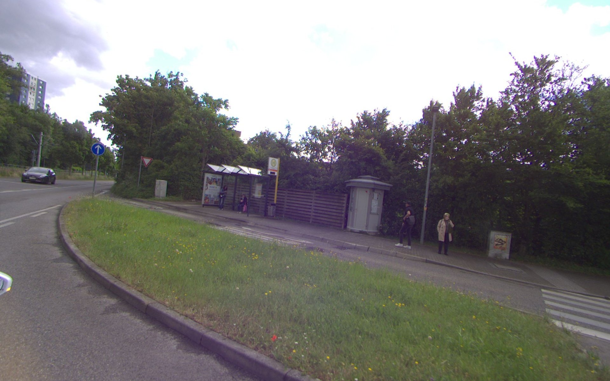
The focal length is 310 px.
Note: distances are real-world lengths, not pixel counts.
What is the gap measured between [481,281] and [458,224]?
7799 millimetres

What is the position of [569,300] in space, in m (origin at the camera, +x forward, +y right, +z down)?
(7.89, 6.63, 2.46)

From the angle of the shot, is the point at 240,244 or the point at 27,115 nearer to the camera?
the point at 240,244

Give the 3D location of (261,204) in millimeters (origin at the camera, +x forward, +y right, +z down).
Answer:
(20164, -2896, 355)

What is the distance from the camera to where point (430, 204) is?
52.3 ft

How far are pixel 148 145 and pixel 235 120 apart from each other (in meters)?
11.6

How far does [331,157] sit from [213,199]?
27.8 feet

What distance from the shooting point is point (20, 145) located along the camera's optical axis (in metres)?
75.0

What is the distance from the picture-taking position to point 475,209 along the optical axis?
15707mm

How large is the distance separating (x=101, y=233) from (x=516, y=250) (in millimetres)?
17422

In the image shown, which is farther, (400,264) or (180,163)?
(180,163)

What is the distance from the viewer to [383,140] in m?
17.6

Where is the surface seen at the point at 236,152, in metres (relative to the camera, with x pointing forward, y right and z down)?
(28.53, -6.36, -4.10)

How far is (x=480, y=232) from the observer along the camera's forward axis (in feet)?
51.1

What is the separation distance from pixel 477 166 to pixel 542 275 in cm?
472

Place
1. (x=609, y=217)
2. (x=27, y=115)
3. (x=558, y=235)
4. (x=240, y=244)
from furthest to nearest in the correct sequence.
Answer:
(x=27, y=115) → (x=558, y=235) → (x=609, y=217) → (x=240, y=244)

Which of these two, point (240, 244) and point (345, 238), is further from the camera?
point (345, 238)

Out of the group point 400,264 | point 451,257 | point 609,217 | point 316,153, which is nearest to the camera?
point 400,264

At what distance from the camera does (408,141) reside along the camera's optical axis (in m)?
16.6

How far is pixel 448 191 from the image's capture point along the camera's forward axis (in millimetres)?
15627

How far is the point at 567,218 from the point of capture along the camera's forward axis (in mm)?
14446

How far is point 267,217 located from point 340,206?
4.70 metres

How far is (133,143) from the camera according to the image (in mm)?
32711
